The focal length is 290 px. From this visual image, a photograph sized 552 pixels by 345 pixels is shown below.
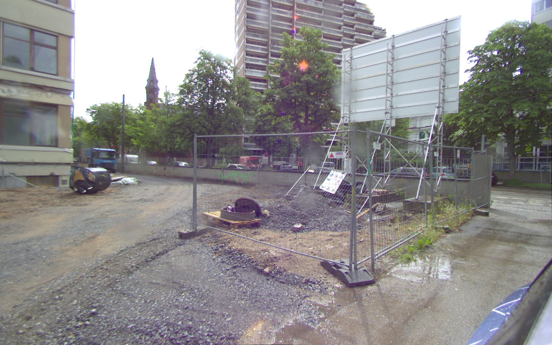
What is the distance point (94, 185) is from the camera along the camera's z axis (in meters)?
12.4

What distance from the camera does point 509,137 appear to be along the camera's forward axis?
28910mm

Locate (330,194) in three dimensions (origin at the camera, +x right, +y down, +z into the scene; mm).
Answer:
(2286, 950, 11281)

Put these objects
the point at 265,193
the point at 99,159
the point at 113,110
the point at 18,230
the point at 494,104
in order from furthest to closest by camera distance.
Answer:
the point at 113,110 > the point at 99,159 > the point at 494,104 > the point at 265,193 > the point at 18,230

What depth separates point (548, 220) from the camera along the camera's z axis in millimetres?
8041

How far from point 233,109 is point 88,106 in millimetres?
37900

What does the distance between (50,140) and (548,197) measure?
94.2 feet

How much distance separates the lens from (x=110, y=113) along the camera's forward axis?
49.8m

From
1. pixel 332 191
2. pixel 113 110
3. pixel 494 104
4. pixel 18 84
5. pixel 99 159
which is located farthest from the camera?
pixel 113 110

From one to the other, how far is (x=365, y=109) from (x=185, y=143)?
55.7m

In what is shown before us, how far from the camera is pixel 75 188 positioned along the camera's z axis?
1246 centimetres

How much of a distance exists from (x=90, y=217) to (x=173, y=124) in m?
22.2

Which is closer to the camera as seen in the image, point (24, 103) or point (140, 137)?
point (24, 103)

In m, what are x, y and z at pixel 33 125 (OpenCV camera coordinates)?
(-14.24, -2.51, 17.00)

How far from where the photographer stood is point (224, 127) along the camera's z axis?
26.9 meters

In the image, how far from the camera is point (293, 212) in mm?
6911

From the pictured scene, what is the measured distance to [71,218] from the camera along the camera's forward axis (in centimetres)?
754

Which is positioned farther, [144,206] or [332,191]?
[332,191]

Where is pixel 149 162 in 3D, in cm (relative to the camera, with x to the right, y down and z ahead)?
(-1358, -68, 3153)

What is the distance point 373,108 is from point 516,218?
667 cm

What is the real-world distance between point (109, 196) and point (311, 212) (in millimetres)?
9043

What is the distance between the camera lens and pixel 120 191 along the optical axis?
13930 mm
